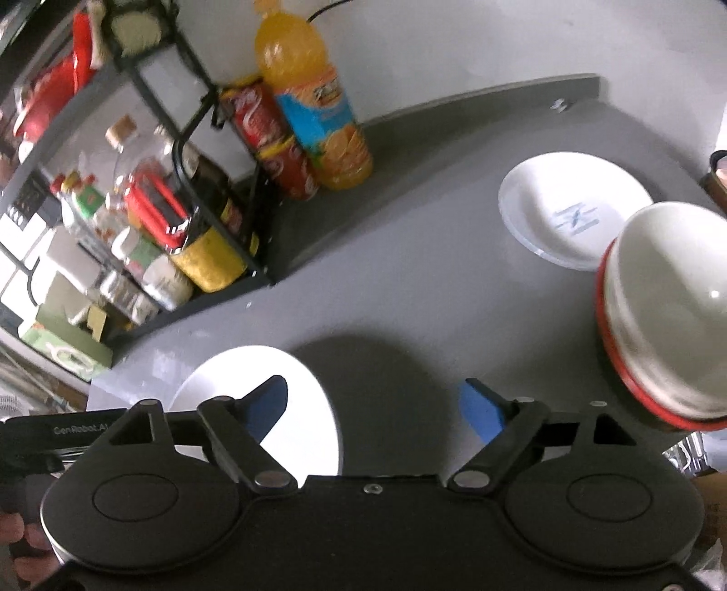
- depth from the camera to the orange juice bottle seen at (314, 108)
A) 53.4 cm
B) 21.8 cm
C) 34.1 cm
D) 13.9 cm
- C)
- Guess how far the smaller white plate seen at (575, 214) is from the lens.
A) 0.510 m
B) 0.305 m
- B)
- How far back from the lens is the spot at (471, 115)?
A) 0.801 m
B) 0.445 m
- B)
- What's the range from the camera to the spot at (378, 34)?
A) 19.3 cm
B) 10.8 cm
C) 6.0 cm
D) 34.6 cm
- D)
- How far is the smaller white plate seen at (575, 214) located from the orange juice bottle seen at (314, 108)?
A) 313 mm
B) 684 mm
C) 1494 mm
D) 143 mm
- A)
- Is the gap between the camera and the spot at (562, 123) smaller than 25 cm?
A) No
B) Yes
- A)
